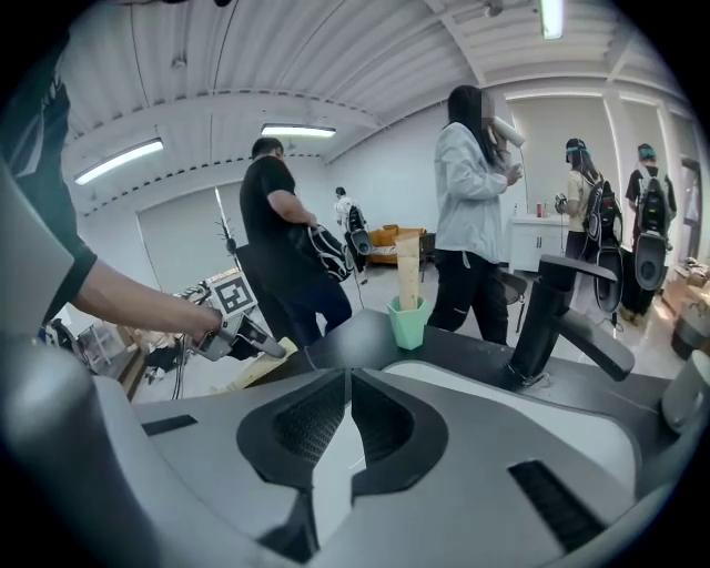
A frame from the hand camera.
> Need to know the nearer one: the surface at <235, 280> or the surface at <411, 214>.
surface at <235, 280>
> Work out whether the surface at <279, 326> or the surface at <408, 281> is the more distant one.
surface at <279, 326>
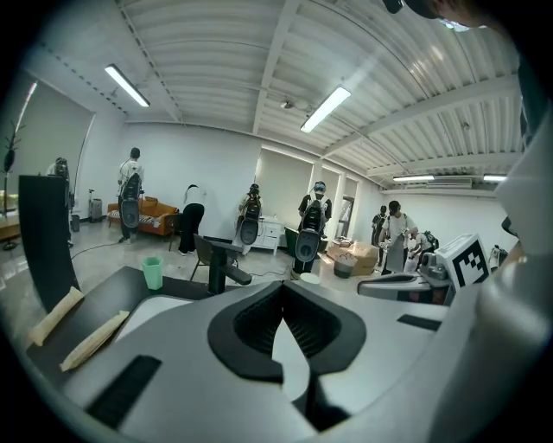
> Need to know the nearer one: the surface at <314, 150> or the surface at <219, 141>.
surface at <219, 141>
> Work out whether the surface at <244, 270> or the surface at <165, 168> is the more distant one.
surface at <165, 168>
